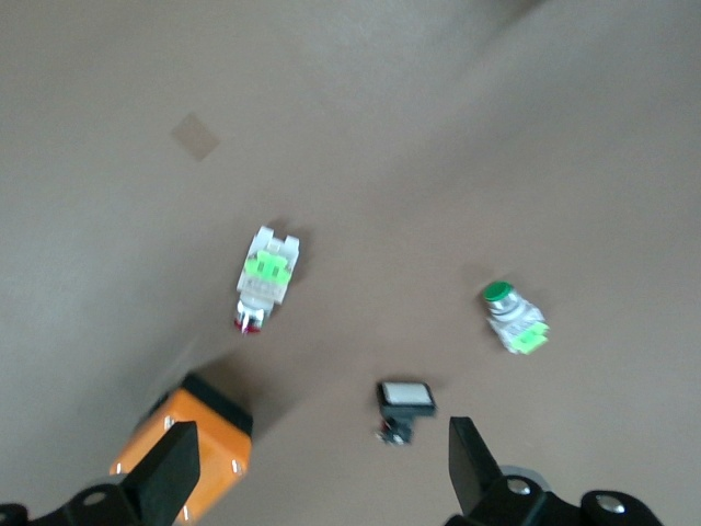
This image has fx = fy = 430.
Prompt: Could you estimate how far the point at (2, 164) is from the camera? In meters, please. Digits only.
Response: 0.303

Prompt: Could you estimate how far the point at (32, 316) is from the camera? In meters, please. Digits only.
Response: 0.335

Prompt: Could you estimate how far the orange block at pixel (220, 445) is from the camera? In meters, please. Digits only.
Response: 0.321

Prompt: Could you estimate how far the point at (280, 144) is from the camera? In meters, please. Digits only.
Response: 0.327

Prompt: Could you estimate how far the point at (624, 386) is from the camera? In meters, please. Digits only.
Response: 0.441

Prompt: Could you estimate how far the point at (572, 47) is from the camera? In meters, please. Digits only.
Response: 0.340

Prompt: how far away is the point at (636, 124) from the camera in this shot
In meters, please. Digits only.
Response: 0.365

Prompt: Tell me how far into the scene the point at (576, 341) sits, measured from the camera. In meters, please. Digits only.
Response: 0.417

